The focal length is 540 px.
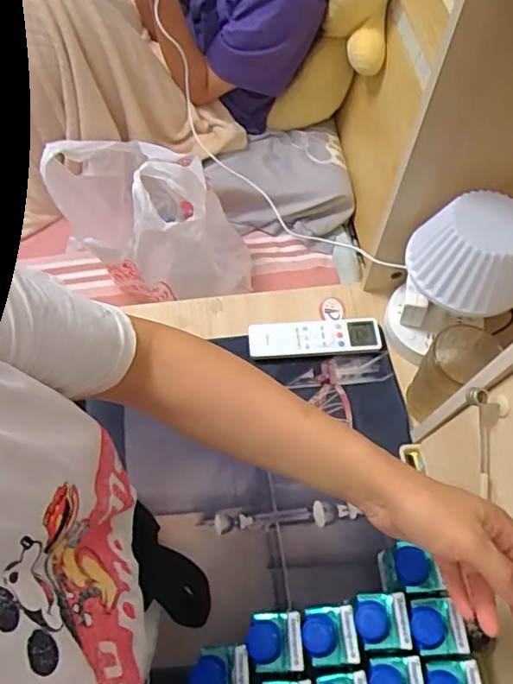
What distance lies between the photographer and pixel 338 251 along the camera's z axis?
118.0 cm

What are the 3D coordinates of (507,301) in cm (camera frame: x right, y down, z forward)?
(26.6, -4.3, 57.8)

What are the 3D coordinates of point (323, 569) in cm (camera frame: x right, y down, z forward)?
(7.5, 25.4, 60.8)

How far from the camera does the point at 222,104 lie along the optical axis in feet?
3.818

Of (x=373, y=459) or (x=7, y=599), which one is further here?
(x=373, y=459)

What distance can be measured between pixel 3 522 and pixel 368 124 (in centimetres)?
104.5

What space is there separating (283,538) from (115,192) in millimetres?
733

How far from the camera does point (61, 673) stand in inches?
10.87

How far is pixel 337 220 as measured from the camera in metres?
1.183

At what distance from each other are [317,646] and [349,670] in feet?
0.117

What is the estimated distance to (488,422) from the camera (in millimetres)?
517

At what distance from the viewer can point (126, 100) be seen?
1025 mm

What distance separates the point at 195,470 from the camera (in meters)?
0.655

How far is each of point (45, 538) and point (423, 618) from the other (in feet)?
1.197

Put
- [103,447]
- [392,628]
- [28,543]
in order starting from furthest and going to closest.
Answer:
[392,628] > [103,447] > [28,543]

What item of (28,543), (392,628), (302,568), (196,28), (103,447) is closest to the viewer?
(28,543)

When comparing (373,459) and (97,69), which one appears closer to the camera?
(373,459)

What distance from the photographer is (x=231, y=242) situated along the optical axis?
3.597 ft

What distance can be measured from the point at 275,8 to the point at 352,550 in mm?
885

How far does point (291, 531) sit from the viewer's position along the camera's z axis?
2.063 ft

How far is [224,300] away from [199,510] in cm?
29.4

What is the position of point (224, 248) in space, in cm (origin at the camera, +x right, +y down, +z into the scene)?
(-6.5, -18.7, 108.7)

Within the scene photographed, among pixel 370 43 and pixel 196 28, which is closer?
pixel 370 43
